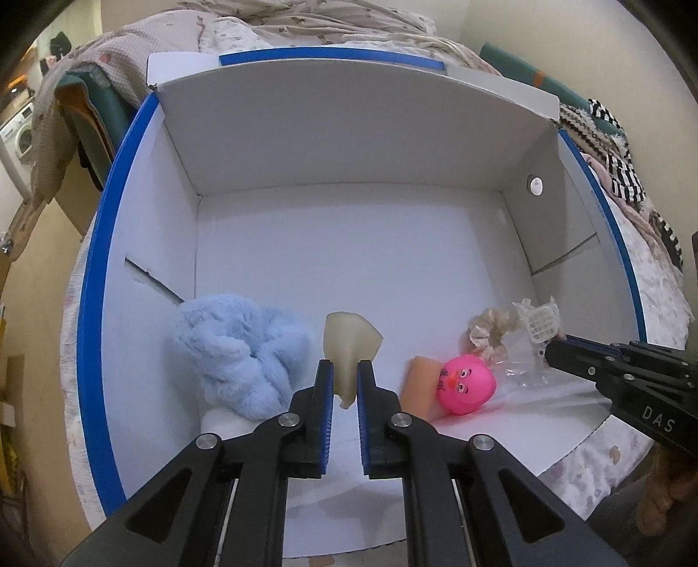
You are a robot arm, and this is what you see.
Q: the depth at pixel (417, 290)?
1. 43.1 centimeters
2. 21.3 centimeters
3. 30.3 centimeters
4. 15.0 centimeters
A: 2. 21.3 centimeters
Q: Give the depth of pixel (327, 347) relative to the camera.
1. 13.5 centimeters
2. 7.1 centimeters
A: 1. 13.5 centimeters
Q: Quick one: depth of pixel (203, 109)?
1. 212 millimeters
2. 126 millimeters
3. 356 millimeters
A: 2. 126 millimeters
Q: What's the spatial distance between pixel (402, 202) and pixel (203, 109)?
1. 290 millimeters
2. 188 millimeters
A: 2. 188 millimeters
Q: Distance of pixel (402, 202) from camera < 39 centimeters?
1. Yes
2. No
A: 1. Yes
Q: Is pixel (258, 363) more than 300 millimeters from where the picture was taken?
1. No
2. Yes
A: 1. No
